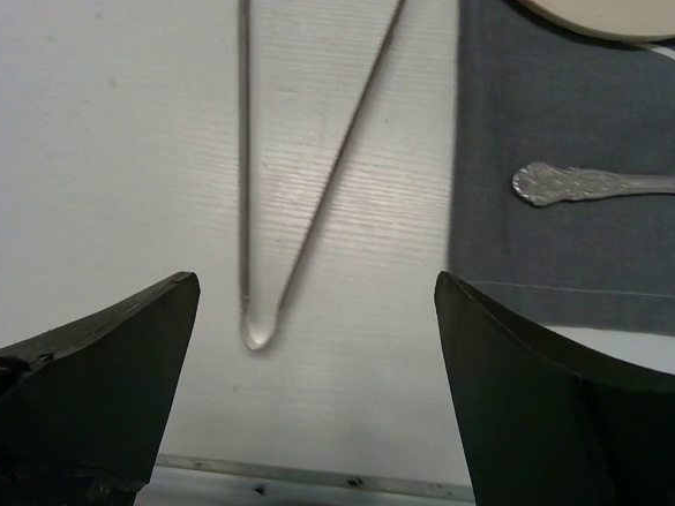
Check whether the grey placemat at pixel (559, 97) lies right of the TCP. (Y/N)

Y

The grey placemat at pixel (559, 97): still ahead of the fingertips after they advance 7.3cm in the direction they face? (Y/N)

Y

